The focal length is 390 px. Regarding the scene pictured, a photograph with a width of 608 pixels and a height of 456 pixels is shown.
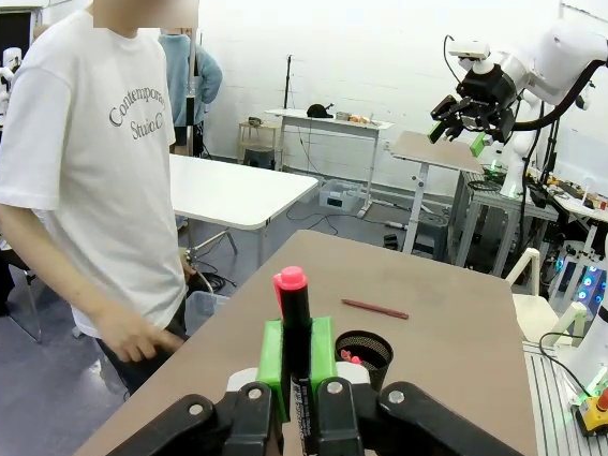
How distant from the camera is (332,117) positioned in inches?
139.09

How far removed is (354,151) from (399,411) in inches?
172.87

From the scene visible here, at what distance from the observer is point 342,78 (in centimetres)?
415.9

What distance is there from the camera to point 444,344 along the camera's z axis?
0.685m

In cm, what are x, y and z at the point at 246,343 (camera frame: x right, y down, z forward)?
(-9.9, 19.8, 64.1)

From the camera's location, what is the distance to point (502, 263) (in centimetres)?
229.7

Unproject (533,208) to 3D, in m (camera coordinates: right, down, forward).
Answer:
(1.422, -0.130, 2.125)

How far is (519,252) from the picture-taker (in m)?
2.500

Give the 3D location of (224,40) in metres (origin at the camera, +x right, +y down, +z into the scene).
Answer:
(-0.973, -2.341, 4.394)

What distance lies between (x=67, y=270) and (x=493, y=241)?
9.494 feet

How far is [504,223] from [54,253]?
2962mm

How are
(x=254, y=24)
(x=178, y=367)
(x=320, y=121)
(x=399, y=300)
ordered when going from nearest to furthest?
(x=178, y=367) < (x=399, y=300) < (x=320, y=121) < (x=254, y=24)

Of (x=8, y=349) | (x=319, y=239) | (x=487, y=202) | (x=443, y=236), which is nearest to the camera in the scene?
(x=319, y=239)

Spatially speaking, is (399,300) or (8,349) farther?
(8,349)

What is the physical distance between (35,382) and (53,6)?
6.953 metres

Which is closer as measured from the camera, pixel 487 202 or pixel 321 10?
pixel 487 202

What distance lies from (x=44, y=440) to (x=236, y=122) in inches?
166.40

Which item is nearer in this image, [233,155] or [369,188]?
[369,188]

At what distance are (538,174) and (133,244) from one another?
3010 mm

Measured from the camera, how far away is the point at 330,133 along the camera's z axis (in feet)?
14.317

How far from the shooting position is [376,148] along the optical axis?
3.915 meters

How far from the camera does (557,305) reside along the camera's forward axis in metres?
2.317

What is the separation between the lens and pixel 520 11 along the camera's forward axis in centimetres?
324.3
